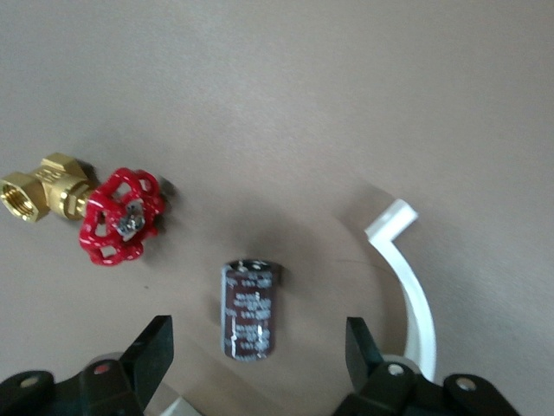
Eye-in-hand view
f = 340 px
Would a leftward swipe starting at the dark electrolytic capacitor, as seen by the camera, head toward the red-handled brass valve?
yes
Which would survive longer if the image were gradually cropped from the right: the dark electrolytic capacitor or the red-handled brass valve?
the red-handled brass valve
